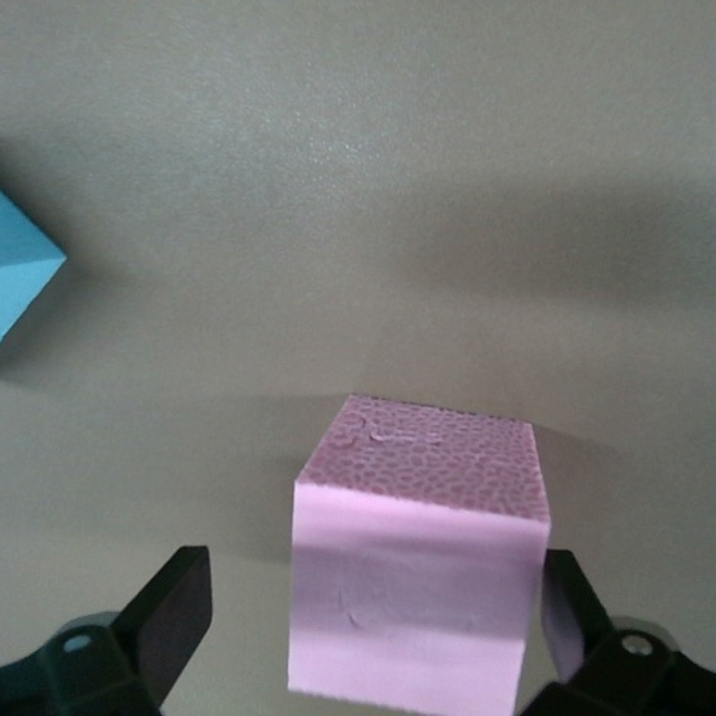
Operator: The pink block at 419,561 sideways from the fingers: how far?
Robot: Approximately 0.012 meters right.
